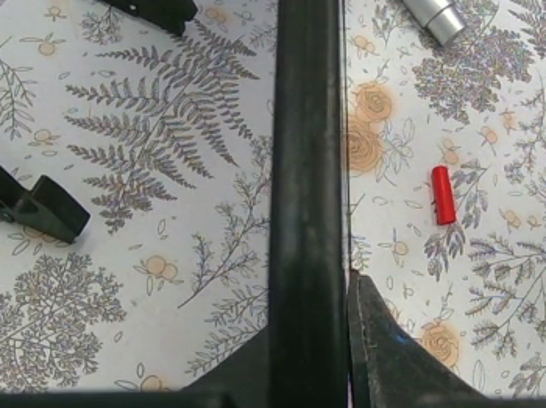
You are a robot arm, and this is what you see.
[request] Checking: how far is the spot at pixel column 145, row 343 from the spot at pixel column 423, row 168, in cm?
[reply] 21.5 cm
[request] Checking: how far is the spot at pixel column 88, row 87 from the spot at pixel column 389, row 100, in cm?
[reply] 19.8 cm
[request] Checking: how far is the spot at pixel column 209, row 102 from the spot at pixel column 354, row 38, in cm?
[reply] 13.0 cm
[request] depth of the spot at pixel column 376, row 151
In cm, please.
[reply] 40.4 cm
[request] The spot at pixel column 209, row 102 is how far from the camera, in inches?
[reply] 14.9 in
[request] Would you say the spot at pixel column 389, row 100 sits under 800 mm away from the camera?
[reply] Yes
